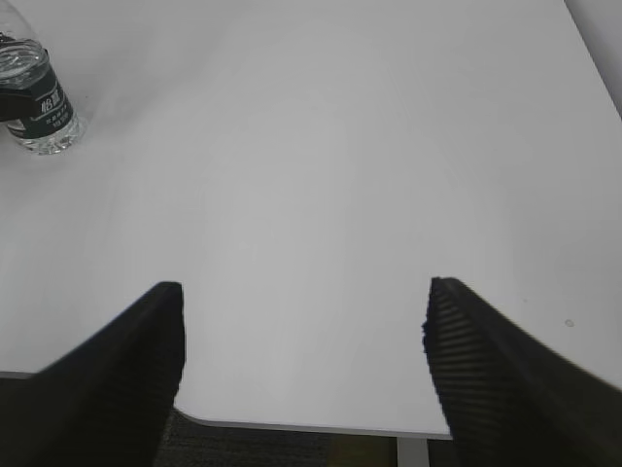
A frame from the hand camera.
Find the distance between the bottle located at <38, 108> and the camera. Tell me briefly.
Around 39.9 centimeters.
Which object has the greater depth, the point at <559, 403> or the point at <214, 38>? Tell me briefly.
the point at <214, 38>
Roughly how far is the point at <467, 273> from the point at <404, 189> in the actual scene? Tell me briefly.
Roughly 9.6 centimeters in a straight line.
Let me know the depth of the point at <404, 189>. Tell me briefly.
It's about 43.7 centimeters away.
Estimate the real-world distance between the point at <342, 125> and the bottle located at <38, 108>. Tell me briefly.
approx 27.1 centimeters
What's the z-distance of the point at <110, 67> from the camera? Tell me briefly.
Somewhere near 51.3 centimeters.
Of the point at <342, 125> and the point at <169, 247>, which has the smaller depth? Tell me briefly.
The point at <169, 247>.
